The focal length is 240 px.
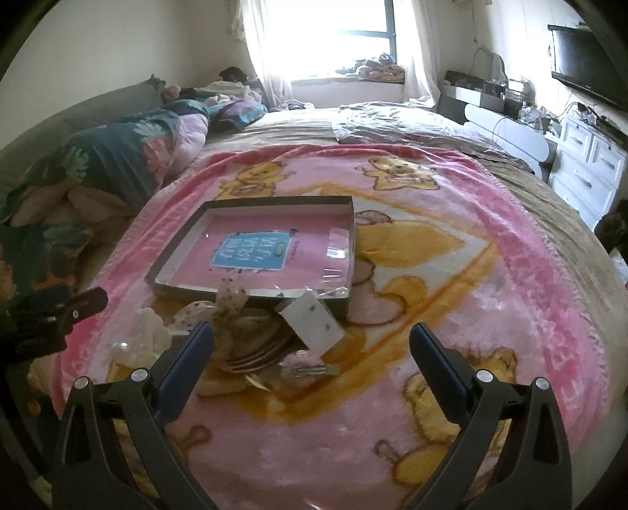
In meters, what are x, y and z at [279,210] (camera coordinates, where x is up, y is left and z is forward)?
(0.091, 0.060, 0.449)

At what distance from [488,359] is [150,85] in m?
2.497

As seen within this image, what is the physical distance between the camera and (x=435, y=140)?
0.725 meters

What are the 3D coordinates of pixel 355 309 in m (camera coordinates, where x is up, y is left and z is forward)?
(-0.063, -0.053, 0.287)

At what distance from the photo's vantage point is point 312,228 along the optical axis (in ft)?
1.343

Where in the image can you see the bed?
(298, 121)

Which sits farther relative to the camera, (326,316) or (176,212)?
(176,212)

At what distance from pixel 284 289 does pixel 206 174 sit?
0.525 m

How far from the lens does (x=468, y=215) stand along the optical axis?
401 mm

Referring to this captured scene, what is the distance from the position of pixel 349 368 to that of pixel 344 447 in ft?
0.278

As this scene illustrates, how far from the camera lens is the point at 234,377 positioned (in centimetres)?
21.1

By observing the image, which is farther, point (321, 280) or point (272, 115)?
point (272, 115)

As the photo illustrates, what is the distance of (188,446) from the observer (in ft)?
0.527

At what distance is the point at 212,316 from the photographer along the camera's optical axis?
0.228 meters

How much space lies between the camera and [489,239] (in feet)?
1.130

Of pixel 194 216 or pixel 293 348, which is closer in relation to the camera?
pixel 293 348

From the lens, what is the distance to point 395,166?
0.584m

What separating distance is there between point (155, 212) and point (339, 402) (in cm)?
60.2
